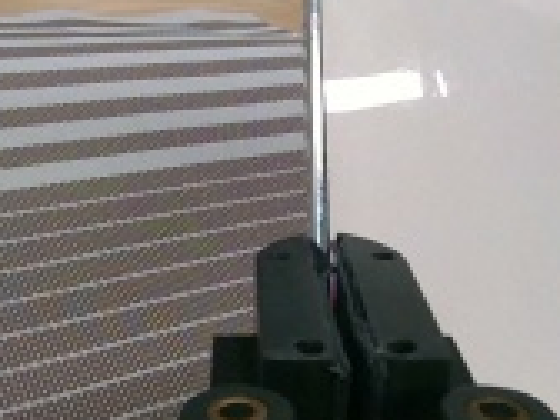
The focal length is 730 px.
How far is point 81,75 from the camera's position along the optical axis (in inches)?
12.82

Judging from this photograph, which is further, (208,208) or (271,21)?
(271,21)

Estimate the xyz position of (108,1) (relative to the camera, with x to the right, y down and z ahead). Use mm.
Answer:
(-99, -119, 418)

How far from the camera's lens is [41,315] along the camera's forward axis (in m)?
0.228

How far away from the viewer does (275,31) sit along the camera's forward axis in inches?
16.36

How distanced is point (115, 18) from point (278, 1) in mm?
120

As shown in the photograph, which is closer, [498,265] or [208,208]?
[498,265]

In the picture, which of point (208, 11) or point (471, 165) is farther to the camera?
point (208, 11)

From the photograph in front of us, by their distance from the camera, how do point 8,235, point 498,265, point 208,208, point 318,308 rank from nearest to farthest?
point 318,308
point 498,265
point 8,235
point 208,208

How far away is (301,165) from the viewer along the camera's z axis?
0.327m

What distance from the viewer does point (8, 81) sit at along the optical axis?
1.012ft

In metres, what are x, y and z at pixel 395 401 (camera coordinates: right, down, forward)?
(0.012, 0.020, 0.075)

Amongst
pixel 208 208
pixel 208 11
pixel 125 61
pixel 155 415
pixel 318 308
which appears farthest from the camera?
pixel 208 11

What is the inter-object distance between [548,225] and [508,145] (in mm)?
24

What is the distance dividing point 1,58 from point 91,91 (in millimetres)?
42

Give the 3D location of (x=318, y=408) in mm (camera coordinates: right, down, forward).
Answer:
(4, 21, 77)

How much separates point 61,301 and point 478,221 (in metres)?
0.136

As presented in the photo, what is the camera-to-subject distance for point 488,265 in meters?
0.173

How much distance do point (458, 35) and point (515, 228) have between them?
0.059m

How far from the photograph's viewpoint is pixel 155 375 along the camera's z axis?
0.226 meters

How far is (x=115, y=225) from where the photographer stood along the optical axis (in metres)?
0.268

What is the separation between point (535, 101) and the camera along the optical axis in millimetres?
206

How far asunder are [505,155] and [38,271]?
15.2cm
